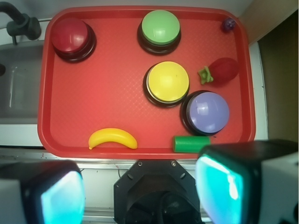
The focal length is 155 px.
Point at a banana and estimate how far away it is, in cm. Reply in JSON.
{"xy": [114, 138], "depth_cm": 26.5}
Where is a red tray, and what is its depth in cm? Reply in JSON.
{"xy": [116, 94], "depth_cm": 29.5}
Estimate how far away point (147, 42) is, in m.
0.280
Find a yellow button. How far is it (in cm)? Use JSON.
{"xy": [167, 82], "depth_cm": 25.8}
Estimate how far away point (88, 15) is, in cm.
30.4
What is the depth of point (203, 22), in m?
0.311
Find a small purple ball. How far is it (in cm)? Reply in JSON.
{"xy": [228, 24], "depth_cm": 29.1}
